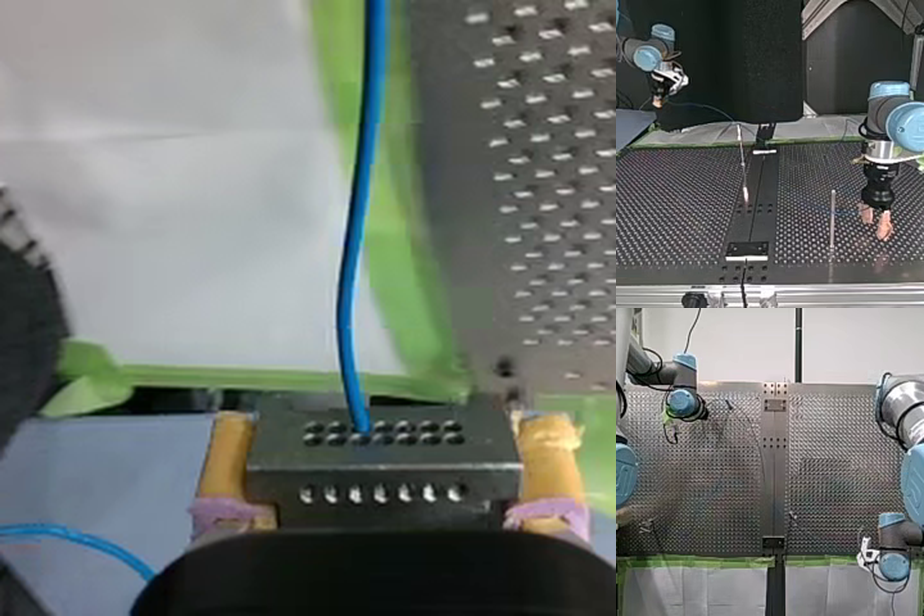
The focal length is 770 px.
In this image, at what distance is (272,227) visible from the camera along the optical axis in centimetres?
45.5

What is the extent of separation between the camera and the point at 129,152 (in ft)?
1.525

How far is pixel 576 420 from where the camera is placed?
1.609 ft

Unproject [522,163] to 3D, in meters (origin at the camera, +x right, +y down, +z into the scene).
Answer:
(0.103, -0.070, 0.365)

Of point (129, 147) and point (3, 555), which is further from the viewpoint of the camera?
point (3, 555)

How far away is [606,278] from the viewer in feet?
1.305

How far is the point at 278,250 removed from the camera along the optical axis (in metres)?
0.467

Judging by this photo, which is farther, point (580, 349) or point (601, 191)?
point (580, 349)

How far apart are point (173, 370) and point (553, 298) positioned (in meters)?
0.311

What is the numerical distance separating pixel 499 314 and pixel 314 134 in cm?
15.0

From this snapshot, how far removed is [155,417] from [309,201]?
0.270 m

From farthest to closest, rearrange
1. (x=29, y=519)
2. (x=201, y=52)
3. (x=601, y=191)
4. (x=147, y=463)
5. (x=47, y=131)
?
(x=29, y=519)
(x=147, y=463)
(x=47, y=131)
(x=201, y=52)
(x=601, y=191)

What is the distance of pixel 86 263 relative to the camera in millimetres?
564

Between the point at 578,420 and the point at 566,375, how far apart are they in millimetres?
45

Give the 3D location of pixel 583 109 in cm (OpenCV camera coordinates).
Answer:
(12.1, -8.8, 33.4)

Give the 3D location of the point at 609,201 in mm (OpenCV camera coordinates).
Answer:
(145, -52, 364)

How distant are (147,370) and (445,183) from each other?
0.325m

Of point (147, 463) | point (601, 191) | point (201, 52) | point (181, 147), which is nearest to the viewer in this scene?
point (601, 191)

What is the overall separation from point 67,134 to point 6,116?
0.134 ft

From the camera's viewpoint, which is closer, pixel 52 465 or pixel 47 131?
pixel 47 131

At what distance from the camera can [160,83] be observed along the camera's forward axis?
0.414 meters

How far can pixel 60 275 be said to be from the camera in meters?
0.592

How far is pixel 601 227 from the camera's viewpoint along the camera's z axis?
37.6cm
